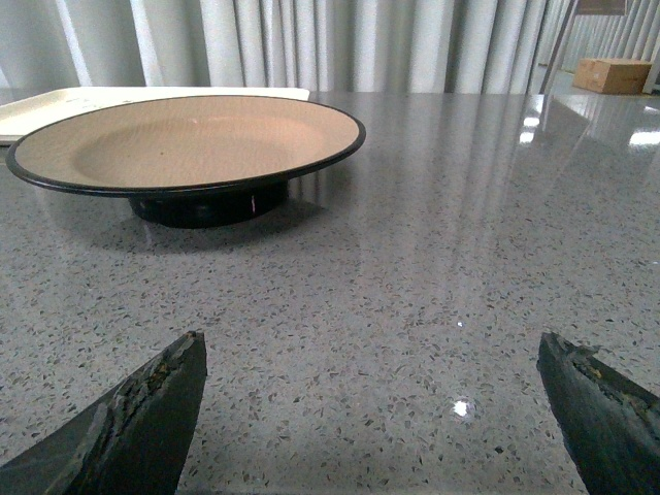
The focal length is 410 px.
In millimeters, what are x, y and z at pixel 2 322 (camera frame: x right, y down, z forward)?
(-142, 30, 176)

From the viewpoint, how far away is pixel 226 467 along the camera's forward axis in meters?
0.12

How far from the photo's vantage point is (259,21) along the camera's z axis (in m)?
0.64

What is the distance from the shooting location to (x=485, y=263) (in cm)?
22.1

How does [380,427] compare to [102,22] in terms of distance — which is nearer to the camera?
[380,427]

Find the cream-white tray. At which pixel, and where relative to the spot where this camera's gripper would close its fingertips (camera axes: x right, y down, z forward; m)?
(62, 101), offset (-0.385, -0.235, 0.472)

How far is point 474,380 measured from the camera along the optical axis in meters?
0.15

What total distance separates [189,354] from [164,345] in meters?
0.09

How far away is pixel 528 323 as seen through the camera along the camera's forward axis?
179 millimetres

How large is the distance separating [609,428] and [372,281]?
5.29 inches

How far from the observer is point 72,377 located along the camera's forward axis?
0.490 feet

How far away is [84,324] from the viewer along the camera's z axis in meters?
0.17

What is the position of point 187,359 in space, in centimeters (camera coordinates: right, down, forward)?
(-3.0, 2.3, 8.7)

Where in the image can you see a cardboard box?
[614,74]

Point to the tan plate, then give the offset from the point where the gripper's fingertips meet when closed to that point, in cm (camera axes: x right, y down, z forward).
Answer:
(187, 144), offset (-12.3, -10.9, 23.0)

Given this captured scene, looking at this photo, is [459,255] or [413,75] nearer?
[459,255]

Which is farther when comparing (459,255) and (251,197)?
(251,197)

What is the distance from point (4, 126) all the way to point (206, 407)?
492 mm

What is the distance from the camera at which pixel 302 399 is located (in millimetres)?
142

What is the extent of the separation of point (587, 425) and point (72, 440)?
0.311ft
